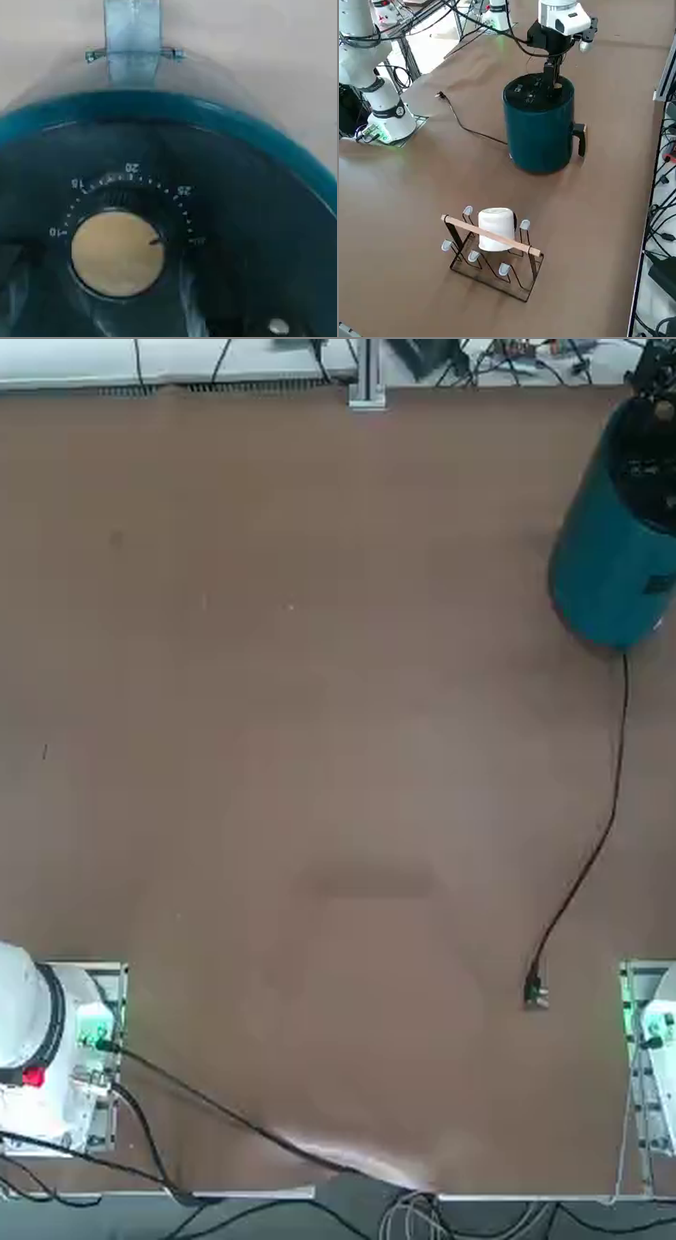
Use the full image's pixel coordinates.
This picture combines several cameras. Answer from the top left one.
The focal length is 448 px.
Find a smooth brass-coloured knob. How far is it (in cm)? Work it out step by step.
Position in the image: (118, 253)
Edges: (70, 254), (164, 254)
Apparent span = 164 − 70 = 94 px
Physical span ≈ 3.0 cm
Depth = focal length × physical span / apparent span = 448 × 3.0 / 94 = 14.3 cm
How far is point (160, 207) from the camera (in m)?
0.157
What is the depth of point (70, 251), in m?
0.146
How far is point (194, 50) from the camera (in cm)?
41.2
